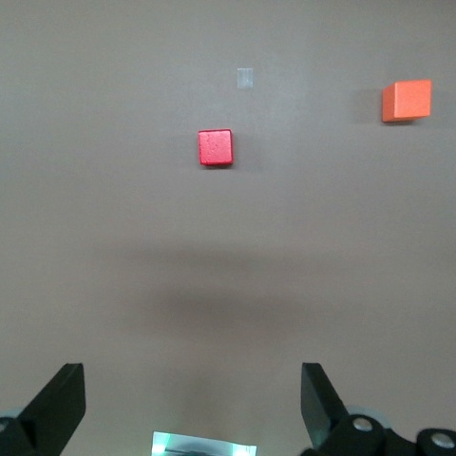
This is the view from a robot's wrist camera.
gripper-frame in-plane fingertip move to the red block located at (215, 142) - right 0.01m, then up 0.16m
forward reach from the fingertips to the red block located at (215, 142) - 0.39m
